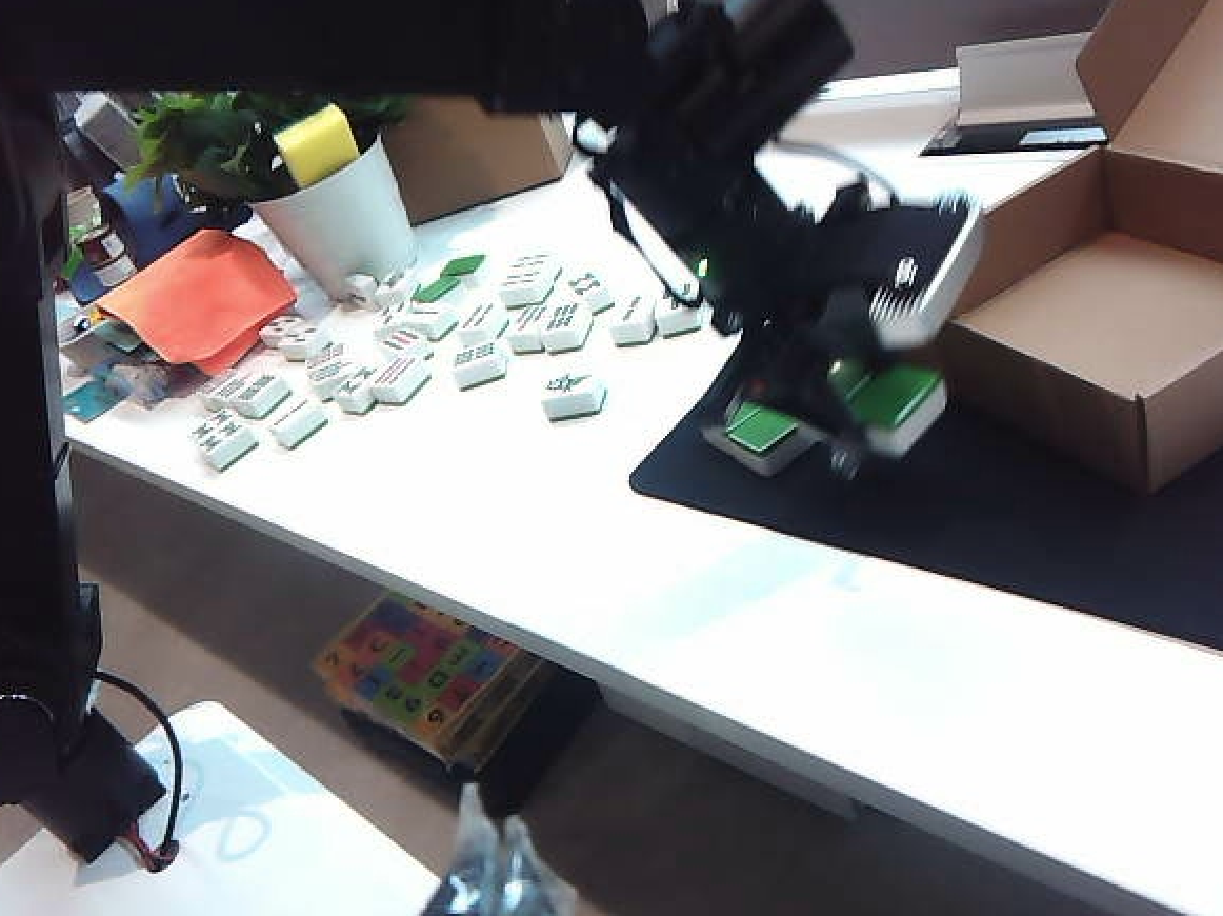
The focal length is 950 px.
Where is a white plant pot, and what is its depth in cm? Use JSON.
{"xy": [344, 226], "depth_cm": 104.1}
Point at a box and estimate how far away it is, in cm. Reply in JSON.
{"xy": [1095, 333], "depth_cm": 57.2}
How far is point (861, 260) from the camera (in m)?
0.417
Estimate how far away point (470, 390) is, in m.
0.815
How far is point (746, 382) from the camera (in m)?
0.457
